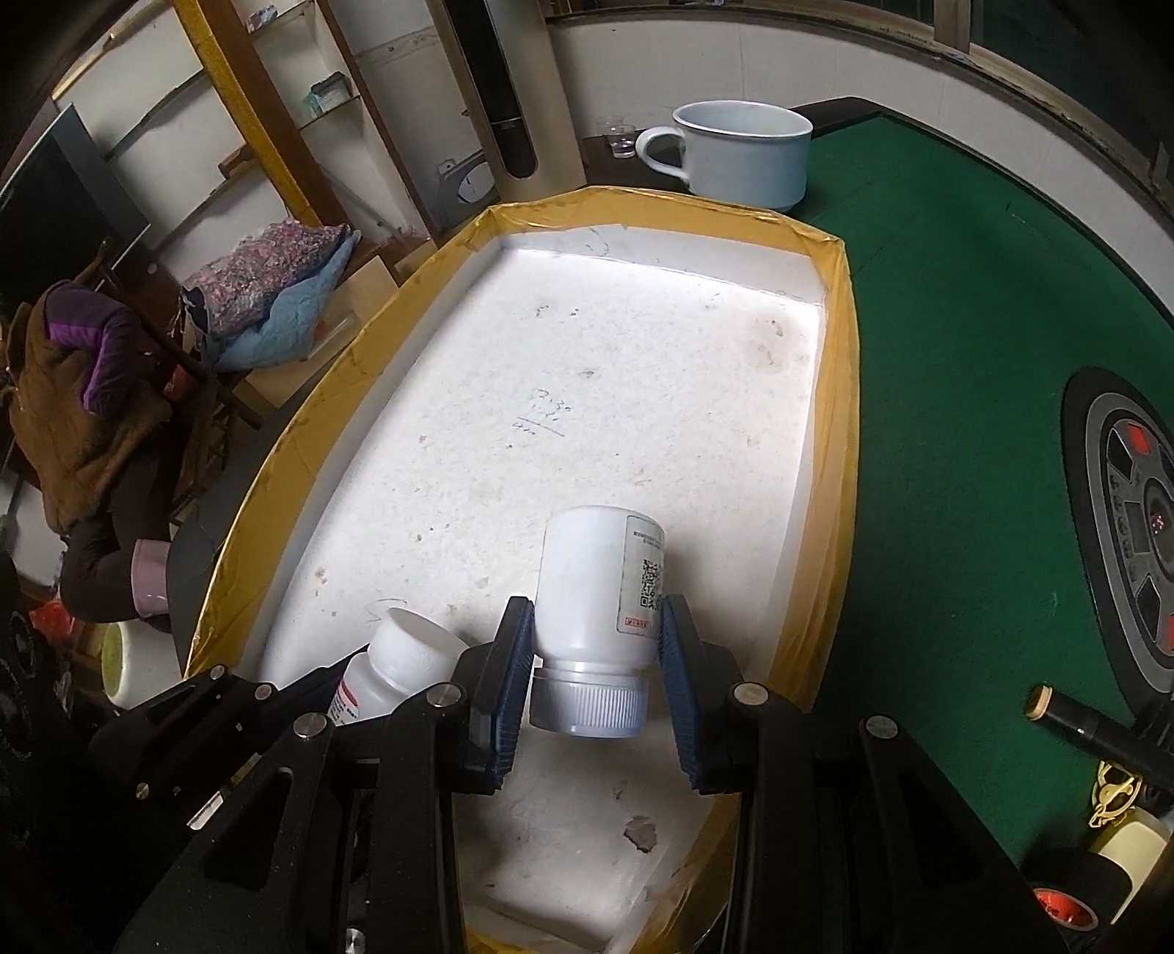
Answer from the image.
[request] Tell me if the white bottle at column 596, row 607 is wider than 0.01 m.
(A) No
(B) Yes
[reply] B
